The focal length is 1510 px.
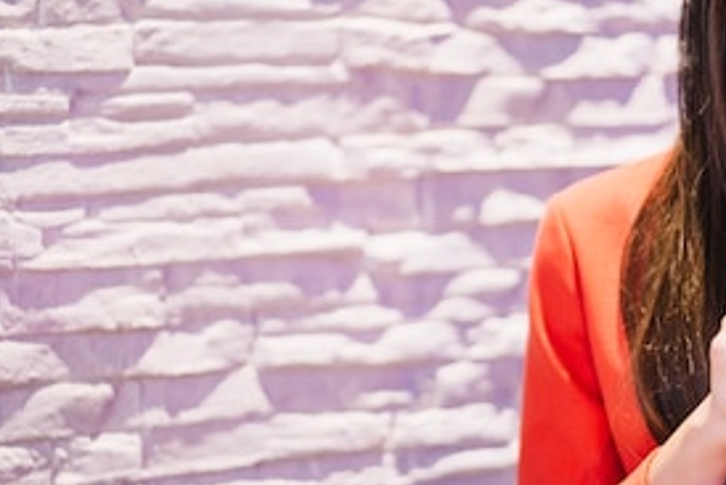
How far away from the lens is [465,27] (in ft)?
7.94

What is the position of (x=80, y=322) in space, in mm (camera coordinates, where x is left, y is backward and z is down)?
(404, -2197, 114)

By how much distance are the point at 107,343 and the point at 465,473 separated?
0.62 meters

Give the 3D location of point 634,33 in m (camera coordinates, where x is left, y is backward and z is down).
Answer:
(-0.46, -2.55, -0.36)

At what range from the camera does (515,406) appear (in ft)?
8.09

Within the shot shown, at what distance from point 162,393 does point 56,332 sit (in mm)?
182

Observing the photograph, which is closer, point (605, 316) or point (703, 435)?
point (703, 435)

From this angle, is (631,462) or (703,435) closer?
(703,435)

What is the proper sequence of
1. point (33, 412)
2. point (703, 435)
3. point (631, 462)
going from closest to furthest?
point (703, 435) < point (631, 462) < point (33, 412)

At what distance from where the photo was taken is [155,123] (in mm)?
2233

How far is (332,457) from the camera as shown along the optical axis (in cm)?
236

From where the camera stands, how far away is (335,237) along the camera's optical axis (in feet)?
7.65

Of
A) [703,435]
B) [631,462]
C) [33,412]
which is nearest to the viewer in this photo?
[703,435]

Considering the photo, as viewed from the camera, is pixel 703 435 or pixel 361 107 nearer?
pixel 703 435

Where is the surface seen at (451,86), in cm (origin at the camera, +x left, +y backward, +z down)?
(-14, -241, -25)

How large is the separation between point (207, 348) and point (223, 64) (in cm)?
42

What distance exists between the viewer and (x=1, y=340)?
2.16 metres

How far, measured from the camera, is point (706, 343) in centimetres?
163

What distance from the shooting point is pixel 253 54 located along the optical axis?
7.50ft

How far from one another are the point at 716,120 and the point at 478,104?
0.76 m

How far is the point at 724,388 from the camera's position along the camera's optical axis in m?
1.36

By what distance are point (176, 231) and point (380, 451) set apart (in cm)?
48

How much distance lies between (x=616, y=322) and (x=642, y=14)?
3.30ft
